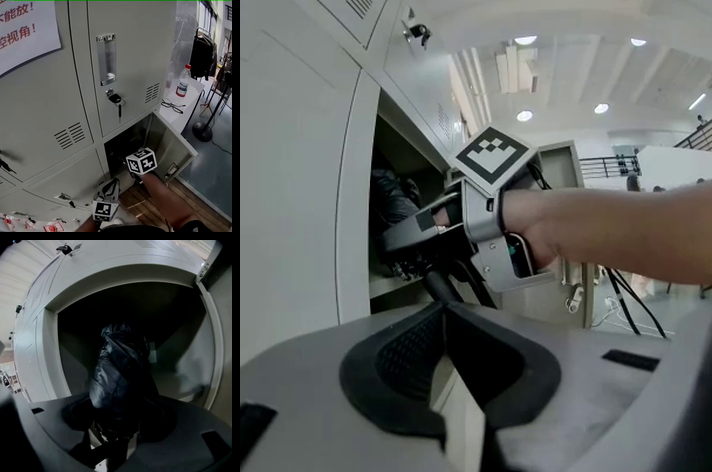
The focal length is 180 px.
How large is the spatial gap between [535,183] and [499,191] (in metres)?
0.06

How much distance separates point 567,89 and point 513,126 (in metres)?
2.42

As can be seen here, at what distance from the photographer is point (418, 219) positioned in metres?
0.17

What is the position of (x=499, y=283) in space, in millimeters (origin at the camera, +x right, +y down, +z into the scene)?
(22, 44, 164)

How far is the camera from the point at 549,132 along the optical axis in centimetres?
644.8

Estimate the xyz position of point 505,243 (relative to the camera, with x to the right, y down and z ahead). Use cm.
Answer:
(2.7, 0.7, 16.4)

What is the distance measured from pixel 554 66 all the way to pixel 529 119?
7.802ft

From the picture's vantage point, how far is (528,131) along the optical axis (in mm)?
6608

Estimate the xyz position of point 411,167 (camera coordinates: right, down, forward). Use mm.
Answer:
(-152, -166, 382)

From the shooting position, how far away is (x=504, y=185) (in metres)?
0.15

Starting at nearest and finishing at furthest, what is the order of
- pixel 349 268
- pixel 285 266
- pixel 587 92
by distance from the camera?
pixel 285 266 → pixel 349 268 → pixel 587 92

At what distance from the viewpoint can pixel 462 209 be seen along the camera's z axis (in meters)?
0.17

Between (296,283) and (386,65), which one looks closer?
(296,283)

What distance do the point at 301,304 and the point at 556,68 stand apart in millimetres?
6325

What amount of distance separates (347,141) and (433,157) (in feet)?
0.72

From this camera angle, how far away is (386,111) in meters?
0.16

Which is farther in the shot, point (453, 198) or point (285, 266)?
point (453, 198)

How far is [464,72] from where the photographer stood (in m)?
3.28

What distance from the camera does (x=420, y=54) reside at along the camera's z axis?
0.722 ft

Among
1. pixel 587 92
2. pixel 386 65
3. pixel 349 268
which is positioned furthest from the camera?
pixel 587 92

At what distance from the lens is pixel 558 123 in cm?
607.3

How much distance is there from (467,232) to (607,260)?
12.7 centimetres

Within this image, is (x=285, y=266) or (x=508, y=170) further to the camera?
(x=508, y=170)
